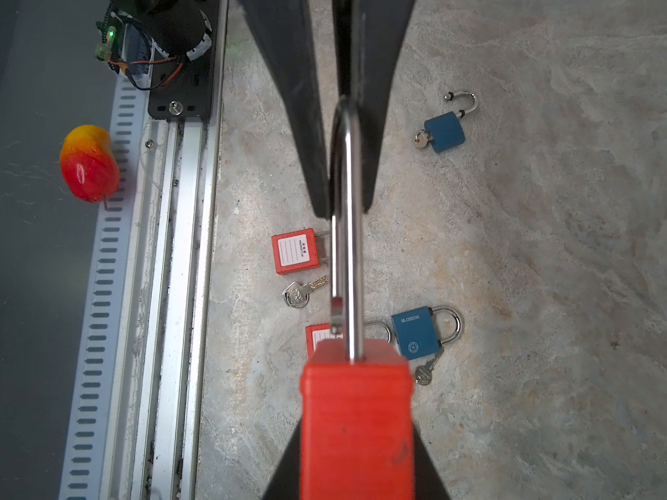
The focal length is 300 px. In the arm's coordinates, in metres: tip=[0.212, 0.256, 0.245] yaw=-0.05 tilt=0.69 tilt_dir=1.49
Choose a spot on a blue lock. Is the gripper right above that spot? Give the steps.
Blue lock: pixel (418, 340)
Where the gripper would land: (339, 354)
Offset right in the picture ≈ 0.080 m
Offset up in the picture ≈ 0.013 m
Picture right, in the arm's axes = (cos(yaw), sin(yaw)) = (cos(-0.05), sin(-0.05)) = (0.999, -0.050)
Picture up, in the arm's axes = (-sin(yaw), cos(yaw)) = (0.050, 0.999)
Move = offset right × picture right + offset up × picture up = 0.080 × (0.999, -0.050) + 0.013 × (0.050, 0.999) = (0.081, 0.009) m
Goal = tip + move = (0.212, 0.256) + (0.081, 0.009) = (0.293, 0.265) m
Length of the move = √(0.081² + 0.009²) = 0.081 m
Lined up (within 0.02 m)? 0.081 ≥ 0.02, so no
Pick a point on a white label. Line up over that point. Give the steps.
White label: pixel (292, 246)
Where the gripper would land: (339, 354)
Offset right in the picture ≈ -0.049 m
Offset up in the picture ≈ 0.104 m
Picture right, in the arm's axes = (cos(yaw), sin(yaw)) = (cos(-0.05), sin(-0.05)) = (0.999, -0.050)
Picture up, in the arm's axes = (-sin(yaw), cos(yaw)) = (0.050, 0.999)
Move = offset right × picture right + offset up × picture up = -0.049 × (0.999, -0.050) + 0.104 × (0.050, 0.999) = (-0.044, 0.106) m
Goal = tip + move = (0.212, 0.256) + (-0.044, 0.106) = (0.168, 0.362) m
Length of the move = √((-0.044)² + 0.106²) = 0.115 m
Lined up before moving (within 0.02 m)? 0.115 ≥ 0.02, so no
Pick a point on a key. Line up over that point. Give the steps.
Key: pixel (297, 291)
Where the gripper would land: (339, 354)
Offset right in the picture ≈ -0.044 m
Offset up in the picture ≈ 0.061 m
Picture right, in the arm's axes = (cos(yaw), sin(yaw)) = (cos(-0.05), sin(-0.05)) = (0.999, -0.050)
Picture up, in the arm's axes = (-sin(yaw), cos(yaw)) = (0.050, 0.999)
Move = offset right × picture right + offset up × picture up = -0.044 × (0.999, -0.050) + 0.061 × (0.050, 0.999) = (-0.041, 0.063) m
Goal = tip + move = (0.212, 0.256) + (-0.041, 0.063) = (0.171, 0.319) m
Length of the move = √((-0.041)² + 0.063²) = 0.075 m
Lined up before moving (within 0.02 m)? 0.075 ≥ 0.02, so no
